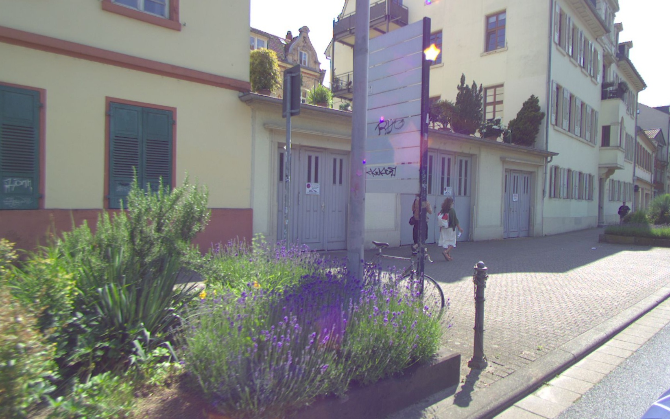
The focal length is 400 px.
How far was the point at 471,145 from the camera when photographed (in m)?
14.6

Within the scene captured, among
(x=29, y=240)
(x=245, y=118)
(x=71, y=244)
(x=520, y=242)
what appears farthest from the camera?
(x=520, y=242)

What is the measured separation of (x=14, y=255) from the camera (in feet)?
10.4

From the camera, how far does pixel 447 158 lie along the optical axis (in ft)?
46.6

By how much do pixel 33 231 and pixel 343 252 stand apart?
22.3 ft

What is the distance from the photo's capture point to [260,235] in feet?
32.6

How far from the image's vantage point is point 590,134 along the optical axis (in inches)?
895

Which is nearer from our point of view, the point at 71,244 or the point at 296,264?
the point at 71,244

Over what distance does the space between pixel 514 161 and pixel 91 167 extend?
14.8m

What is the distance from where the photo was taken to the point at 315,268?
28.3 feet

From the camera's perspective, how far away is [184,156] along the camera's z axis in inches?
344

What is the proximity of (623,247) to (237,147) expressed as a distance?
1347 centimetres

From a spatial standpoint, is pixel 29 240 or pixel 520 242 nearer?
pixel 29 240

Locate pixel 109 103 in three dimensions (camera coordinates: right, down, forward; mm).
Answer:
(-4306, -1946, 7762)

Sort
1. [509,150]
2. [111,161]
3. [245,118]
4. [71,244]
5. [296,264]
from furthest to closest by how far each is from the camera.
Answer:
[509,150] > [245,118] > [296,264] > [111,161] > [71,244]

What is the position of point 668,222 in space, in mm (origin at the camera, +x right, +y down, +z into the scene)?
(14068, 544, 16755)

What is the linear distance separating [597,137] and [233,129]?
23666 mm

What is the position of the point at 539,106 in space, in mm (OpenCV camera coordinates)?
(8744, -4267, 17098)

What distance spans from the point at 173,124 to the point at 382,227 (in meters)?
6.50

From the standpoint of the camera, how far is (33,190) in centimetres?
707

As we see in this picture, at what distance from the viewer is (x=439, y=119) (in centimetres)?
1467

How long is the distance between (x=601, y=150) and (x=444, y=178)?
55.7 ft

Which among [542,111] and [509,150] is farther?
[542,111]
